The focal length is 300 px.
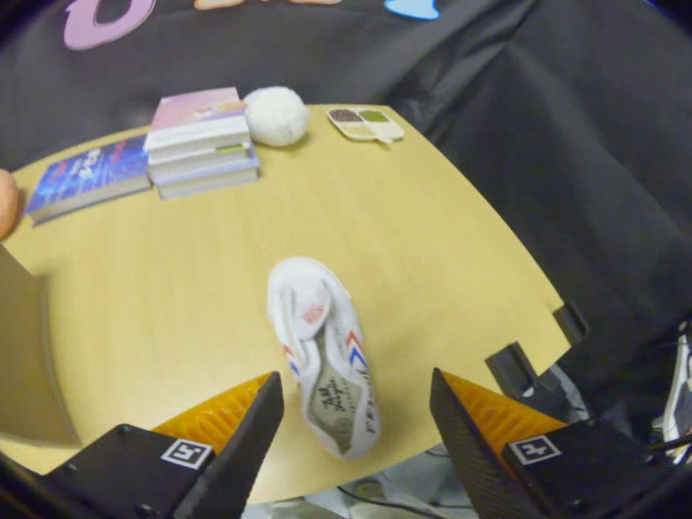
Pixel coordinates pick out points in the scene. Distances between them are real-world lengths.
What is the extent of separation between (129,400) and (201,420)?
0.790 feet

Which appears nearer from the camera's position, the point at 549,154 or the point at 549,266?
the point at 549,154

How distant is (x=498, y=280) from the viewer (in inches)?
16.21

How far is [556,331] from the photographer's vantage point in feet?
1.187

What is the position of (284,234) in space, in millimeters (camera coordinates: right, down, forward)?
(-85, -39, 403)

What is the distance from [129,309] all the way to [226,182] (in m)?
0.268

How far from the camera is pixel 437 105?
83.0 centimetres

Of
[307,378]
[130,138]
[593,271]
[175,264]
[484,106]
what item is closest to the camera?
[307,378]

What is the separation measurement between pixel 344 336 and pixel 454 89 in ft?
3.115

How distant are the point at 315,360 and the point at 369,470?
0.151 metres

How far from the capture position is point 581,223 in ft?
2.305

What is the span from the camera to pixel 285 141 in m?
0.500

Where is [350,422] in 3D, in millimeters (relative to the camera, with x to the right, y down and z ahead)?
(2, 151, 208)

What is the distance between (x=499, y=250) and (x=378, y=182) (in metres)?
0.252

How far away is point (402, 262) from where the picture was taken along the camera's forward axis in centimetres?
40.6

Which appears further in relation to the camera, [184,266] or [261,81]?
[261,81]

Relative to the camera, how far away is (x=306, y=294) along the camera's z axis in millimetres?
277

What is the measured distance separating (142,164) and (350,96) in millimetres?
625

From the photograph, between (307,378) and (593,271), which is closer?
(307,378)

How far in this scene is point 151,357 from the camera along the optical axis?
260 millimetres

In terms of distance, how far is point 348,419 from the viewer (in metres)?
0.210

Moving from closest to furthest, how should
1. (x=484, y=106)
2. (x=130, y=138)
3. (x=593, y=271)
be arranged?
(x=130, y=138), (x=593, y=271), (x=484, y=106)

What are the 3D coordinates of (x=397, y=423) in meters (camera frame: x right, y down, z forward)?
(0.052, 0.195, 0.263)
